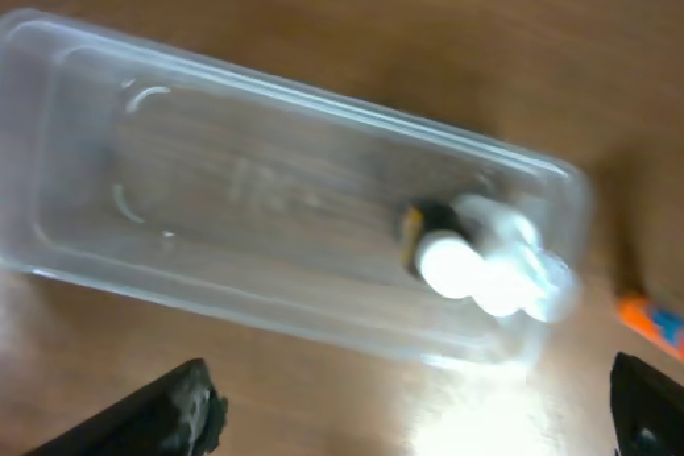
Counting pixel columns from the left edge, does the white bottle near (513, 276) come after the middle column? Yes
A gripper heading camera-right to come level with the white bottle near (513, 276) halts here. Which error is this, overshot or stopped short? Stopped short
